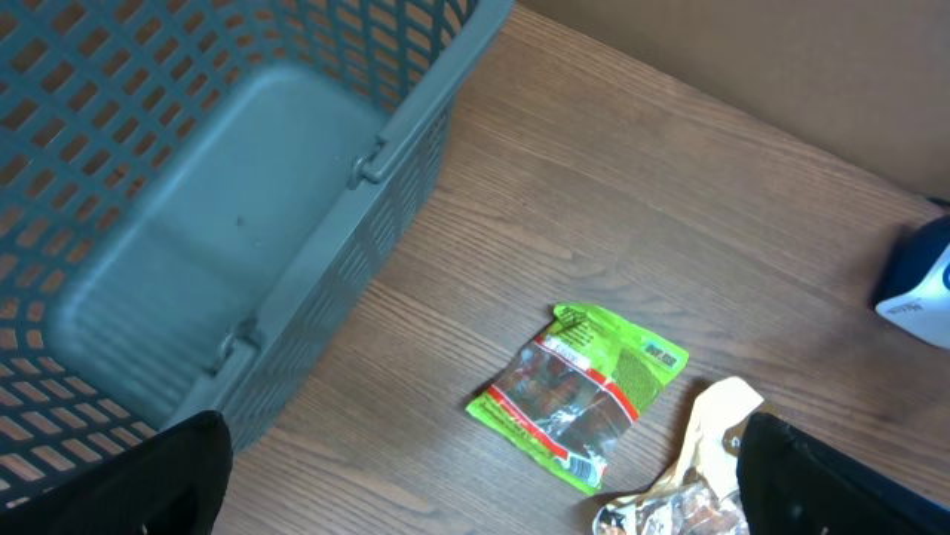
### Is the packet at (588, 373) on the left or right of the gripper as seen in the photo?
right

### What's the range from the camera to the packet at (588, 373)? No need to be exact.
44 centimeters

